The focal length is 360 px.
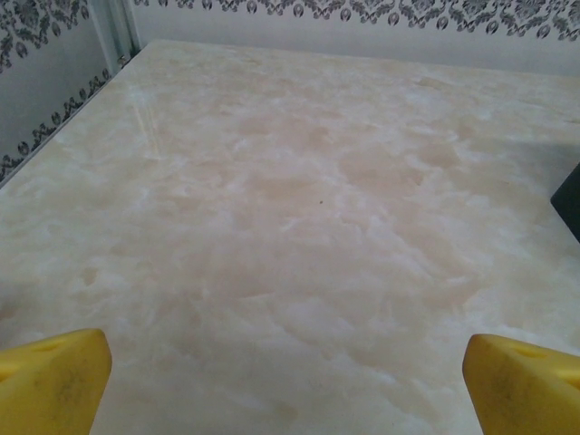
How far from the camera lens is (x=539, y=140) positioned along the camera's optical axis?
0.344 metres

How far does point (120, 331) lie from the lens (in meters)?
0.201

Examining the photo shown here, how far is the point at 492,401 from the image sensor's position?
83mm

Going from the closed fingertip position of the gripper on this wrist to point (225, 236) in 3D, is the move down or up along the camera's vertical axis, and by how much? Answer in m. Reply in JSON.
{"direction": "up", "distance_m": 0.023}

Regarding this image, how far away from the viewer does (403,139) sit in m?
0.338

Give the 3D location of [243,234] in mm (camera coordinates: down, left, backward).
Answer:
(10, 29, -253)

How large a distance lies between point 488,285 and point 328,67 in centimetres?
31.9

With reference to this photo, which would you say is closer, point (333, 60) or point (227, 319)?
point (227, 319)

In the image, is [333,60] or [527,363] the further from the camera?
[333,60]

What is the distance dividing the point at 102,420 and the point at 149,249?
104mm

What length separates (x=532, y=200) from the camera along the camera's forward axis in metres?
0.284

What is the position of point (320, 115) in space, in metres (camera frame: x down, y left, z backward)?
(-0.107, -0.037, -0.362)

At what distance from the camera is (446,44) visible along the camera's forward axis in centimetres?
45.1

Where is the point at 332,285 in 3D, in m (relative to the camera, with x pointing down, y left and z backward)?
(0.041, -0.030, -0.226)

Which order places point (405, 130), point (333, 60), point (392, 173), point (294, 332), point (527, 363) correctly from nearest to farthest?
point (527, 363) → point (294, 332) → point (392, 173) → point (405, 130) → point (333, 60)

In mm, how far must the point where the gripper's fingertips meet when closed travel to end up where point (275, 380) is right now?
104

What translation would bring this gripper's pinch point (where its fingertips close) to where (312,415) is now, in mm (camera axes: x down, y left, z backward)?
(62, -13, -81)

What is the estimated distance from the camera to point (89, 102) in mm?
366

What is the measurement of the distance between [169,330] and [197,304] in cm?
2.1

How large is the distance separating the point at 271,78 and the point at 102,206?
9.69 inches

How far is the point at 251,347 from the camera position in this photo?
0.197 m

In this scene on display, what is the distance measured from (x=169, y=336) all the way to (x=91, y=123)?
245 mm

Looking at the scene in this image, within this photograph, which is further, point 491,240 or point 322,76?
point 322,76

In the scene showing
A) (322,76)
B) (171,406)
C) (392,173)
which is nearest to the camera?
(171,406)

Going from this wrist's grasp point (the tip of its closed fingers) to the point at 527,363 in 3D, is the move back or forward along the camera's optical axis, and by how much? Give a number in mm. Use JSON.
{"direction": "back", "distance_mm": 21}

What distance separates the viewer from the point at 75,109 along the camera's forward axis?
1.453 ft

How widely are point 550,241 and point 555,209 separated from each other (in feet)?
0.127
